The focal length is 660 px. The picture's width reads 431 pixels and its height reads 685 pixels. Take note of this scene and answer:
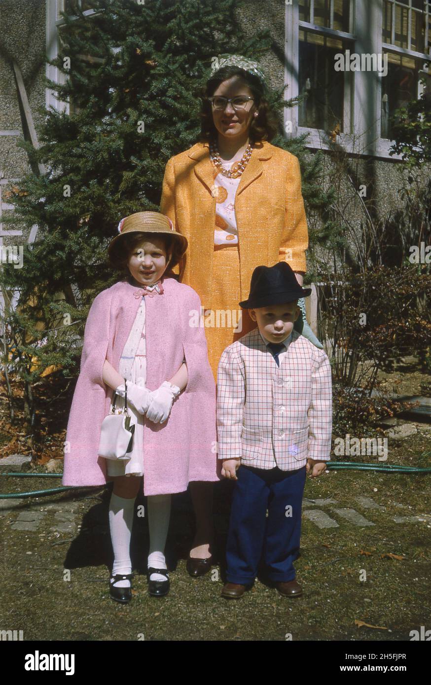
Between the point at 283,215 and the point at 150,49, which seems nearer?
the point at 283,215

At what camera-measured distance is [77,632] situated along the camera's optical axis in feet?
8.73

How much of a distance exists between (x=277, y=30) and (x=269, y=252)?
4.05 metres

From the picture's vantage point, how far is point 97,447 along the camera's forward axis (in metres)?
2.85

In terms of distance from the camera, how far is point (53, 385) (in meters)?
5.38

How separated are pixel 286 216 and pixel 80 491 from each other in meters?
2.29

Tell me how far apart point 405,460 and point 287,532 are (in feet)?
7.22

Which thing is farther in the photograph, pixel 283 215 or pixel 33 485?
pixel 33 485

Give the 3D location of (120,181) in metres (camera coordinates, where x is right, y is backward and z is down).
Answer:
(-0.65, -4.48, -1.10)

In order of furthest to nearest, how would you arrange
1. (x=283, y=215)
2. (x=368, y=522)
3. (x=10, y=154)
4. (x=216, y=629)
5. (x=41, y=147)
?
1. (x=10, y=154)
2. (x=41, y=147)
3. (x=368, y=522)
4. (x=283, y=215)
5. (x=216, y=629)

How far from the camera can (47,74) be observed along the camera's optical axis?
22.6 feet

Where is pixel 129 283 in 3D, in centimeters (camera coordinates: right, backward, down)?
(-40, -307, -28)

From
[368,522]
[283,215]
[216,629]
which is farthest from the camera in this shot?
[368,522]

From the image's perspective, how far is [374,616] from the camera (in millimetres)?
2812

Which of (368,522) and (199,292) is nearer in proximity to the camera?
(199,292)

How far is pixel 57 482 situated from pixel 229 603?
1.95 m

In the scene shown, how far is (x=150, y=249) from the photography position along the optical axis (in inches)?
117

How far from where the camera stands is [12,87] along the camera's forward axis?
7.59 metres

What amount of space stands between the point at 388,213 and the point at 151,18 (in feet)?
12.7

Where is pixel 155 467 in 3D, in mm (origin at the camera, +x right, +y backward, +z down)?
(-259, -2840, 543)

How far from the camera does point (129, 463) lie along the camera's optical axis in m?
2.80

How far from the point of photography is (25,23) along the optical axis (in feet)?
24.8

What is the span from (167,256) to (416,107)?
438cm
